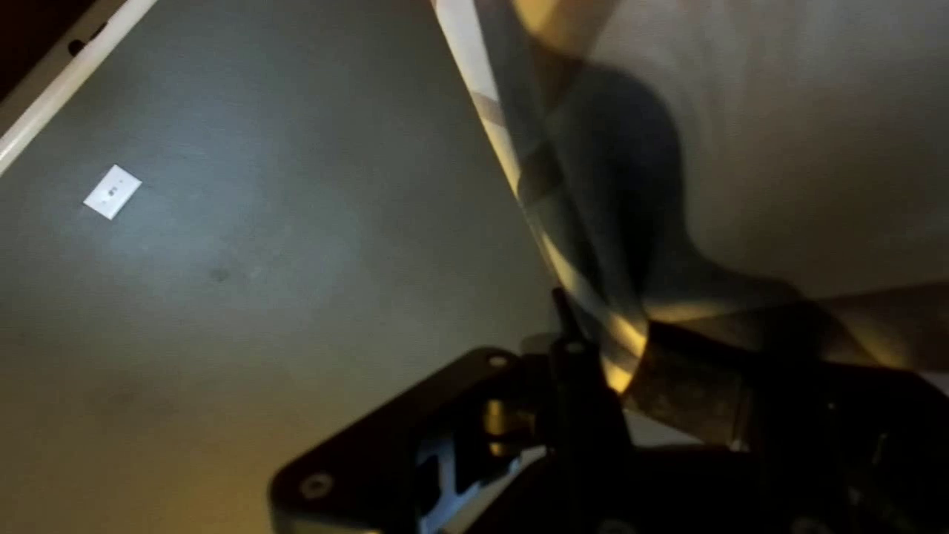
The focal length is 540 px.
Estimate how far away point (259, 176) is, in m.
1.416
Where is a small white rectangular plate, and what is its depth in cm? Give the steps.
Location: (113, 193)
Edge pixels: (97, 211), (128, 172)
Size in pixels = sqrt((128 - 97)^2 + (211 - 172)^2) = 50 px
Real size: about 12.2 cm
Depth = focal length * real size / size in pixels = 540 * 12.2 / 50 = 131.8 cm
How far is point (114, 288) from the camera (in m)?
1.348
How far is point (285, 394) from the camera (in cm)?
141.9
